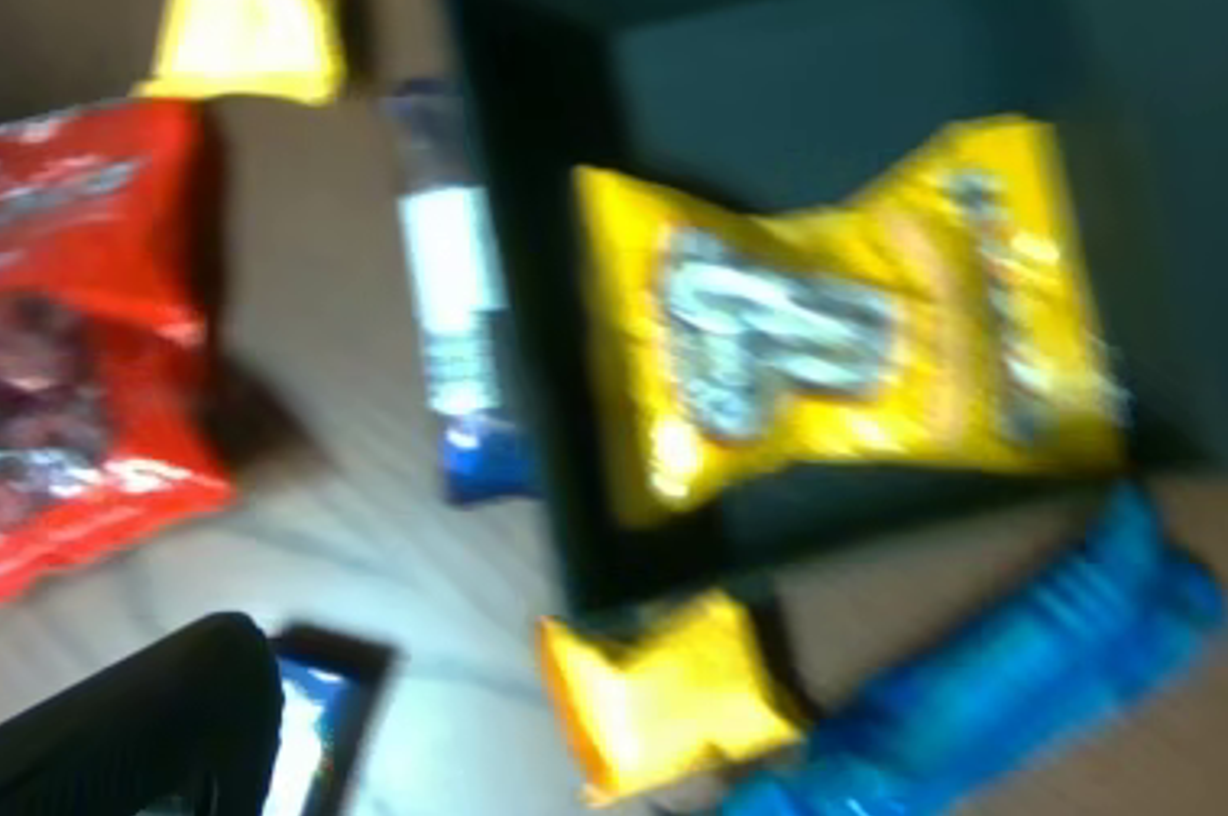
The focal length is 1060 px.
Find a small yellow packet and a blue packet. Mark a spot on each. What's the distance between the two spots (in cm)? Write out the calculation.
Small yellow packet: at (669, 701), depth ≈ 31.2 cm
Blue packet: at (1057, 658), depth ≈ 30.0 cm
Gap in the image plane ≈ 11.3 cm
Depth gap = 31.2 − 30.0 = 1.2 cm
Distance = √(gap in the image plane² + depth gap²) = √(11.3² + 1.2²) = 11.4 cm
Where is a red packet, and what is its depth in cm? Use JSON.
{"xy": [30, 221], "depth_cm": 34.2}
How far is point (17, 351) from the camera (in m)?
0.33
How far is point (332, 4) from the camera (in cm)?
38.2
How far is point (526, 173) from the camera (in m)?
0.34
